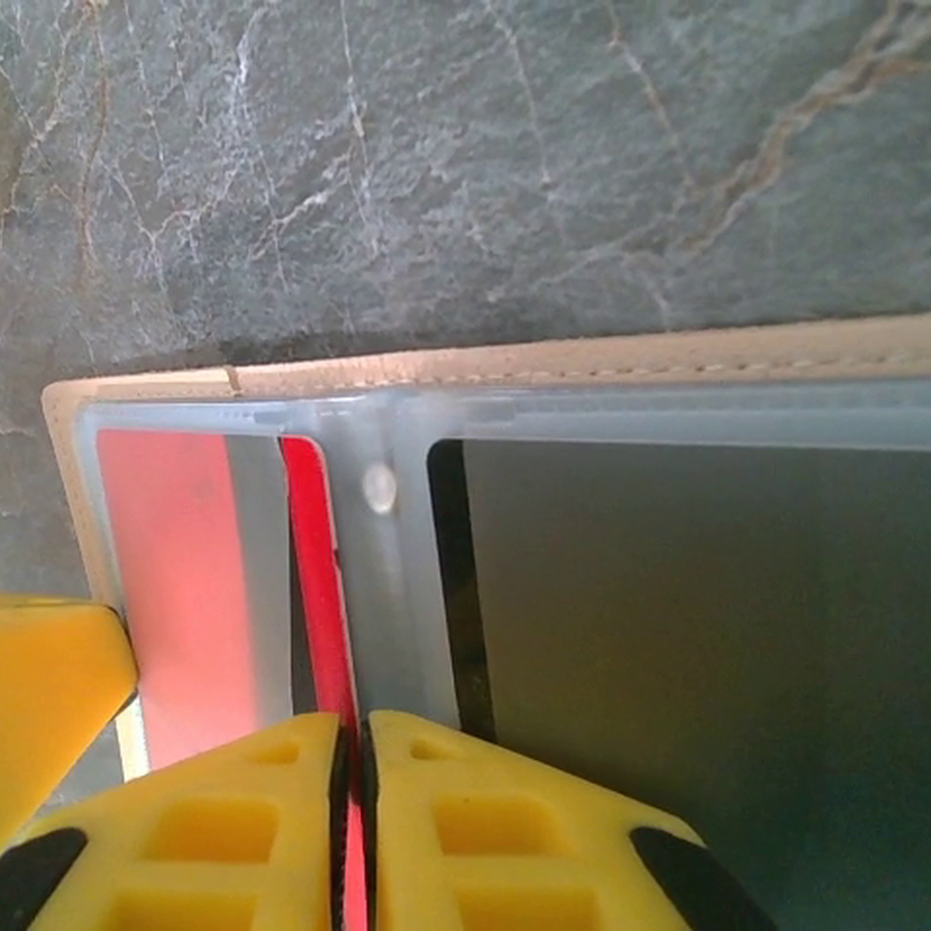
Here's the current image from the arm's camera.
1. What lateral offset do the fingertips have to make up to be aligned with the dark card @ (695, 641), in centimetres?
2.9 cm right
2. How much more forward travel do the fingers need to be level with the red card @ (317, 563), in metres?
about 0.010 m
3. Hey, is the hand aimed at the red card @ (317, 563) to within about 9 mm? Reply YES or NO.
NO
